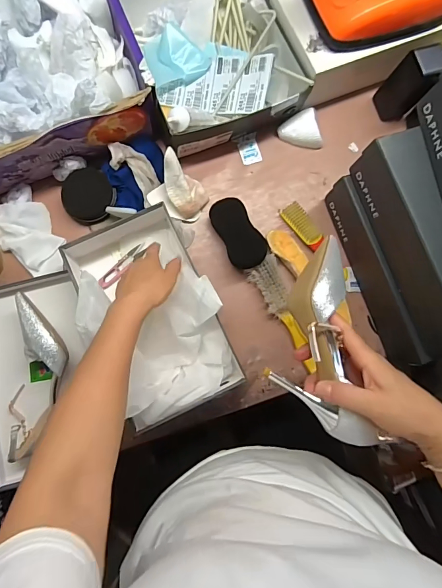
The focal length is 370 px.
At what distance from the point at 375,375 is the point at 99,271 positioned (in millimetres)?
439

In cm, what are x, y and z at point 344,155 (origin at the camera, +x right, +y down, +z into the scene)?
(22.2, -26.3, 68.1)

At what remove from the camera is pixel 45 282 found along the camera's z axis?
24.05 inches

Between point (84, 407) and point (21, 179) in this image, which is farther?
point (21, 179)

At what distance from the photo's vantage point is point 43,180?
2.012 ft

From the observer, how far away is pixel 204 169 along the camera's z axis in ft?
2.17

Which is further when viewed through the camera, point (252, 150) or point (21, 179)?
point (252, 150)

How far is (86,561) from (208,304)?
0.32 m

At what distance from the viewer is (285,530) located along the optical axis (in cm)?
31.7

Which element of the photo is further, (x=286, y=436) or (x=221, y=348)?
(x=286, y=436)

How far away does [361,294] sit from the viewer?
661 millimetres

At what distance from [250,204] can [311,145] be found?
157mm

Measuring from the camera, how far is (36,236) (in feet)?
1.94

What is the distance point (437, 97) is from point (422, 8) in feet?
0.73

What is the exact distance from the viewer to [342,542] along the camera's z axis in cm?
29.6

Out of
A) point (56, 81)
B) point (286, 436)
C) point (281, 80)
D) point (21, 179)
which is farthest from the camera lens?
point (286, 436)

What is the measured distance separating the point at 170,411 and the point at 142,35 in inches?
27.07

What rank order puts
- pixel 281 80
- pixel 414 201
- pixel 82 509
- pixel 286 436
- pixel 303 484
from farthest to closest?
pixel 286 436 → pixel 281 80 → pixel 414 201 → pixel 303 484 → pixel 82 509

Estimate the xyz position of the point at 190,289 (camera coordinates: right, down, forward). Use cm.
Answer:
(-4.9, -1.1, 54.0)

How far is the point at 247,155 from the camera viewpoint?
0.66 metres

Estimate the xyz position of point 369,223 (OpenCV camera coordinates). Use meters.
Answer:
(0.218, -0.112, 0.571)

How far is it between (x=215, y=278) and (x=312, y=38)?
0.42 metres

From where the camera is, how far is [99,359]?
38.2 centimetres
